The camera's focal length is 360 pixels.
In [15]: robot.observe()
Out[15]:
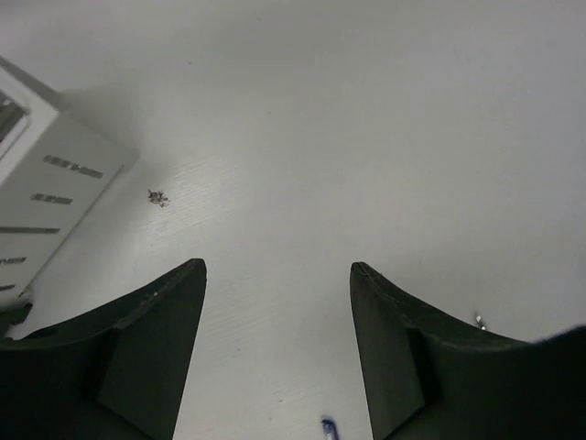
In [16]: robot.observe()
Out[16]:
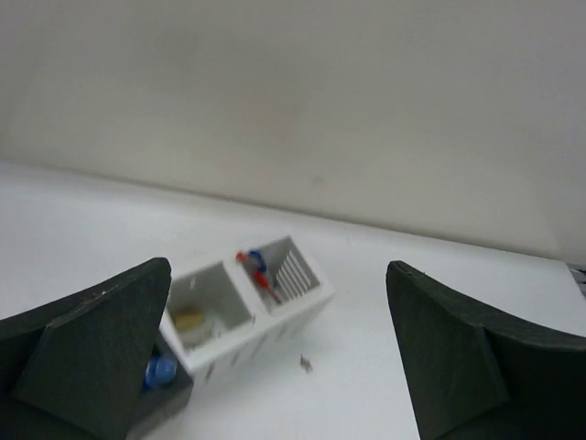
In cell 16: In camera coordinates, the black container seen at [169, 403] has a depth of thirty-one centimetres.
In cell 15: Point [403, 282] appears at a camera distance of thirty-five centimetres.
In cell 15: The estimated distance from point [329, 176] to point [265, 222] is eight centimetres.
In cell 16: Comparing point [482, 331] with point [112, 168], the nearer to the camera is point [482, 331].
